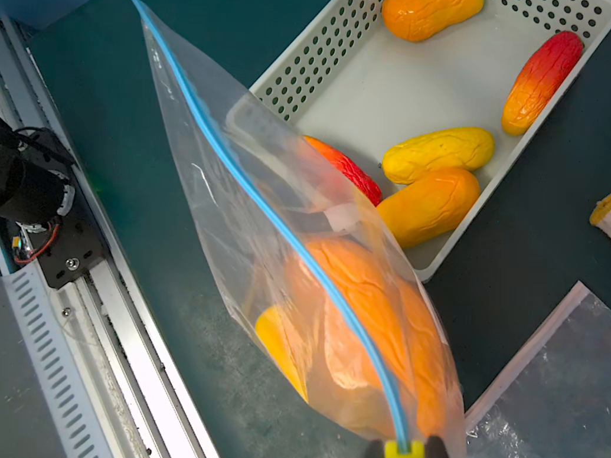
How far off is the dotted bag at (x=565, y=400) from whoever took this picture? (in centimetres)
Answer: 32.3 centimeters
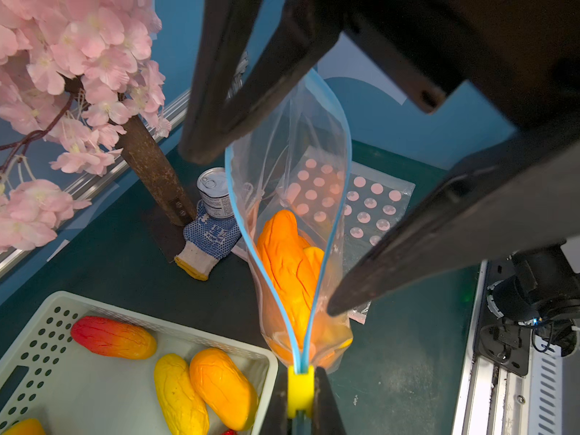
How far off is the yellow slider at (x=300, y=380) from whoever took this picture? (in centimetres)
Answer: 7.9 centimeters
